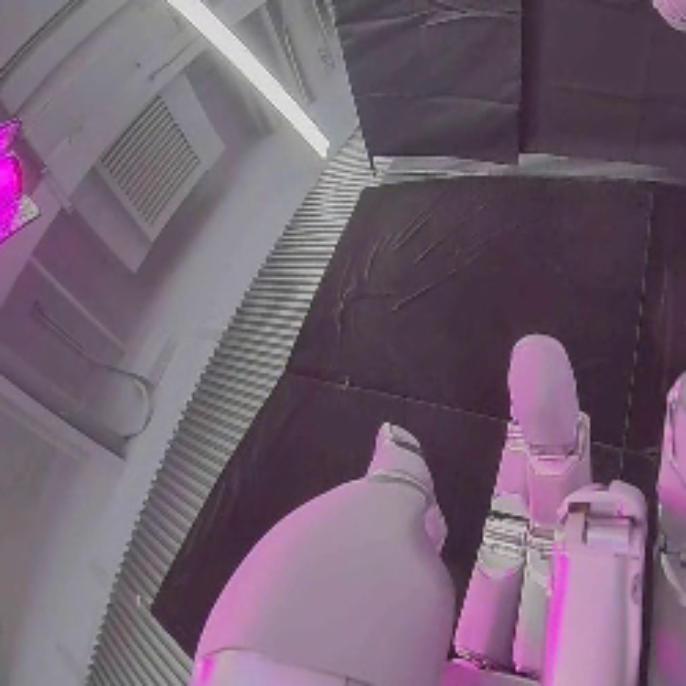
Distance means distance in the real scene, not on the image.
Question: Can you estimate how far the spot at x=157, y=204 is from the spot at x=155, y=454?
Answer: roughly 1.113 m

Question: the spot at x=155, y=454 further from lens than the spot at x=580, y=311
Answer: yes

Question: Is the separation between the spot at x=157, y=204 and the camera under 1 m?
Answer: no

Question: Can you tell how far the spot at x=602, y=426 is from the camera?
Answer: I'd estimate 0.635 m.

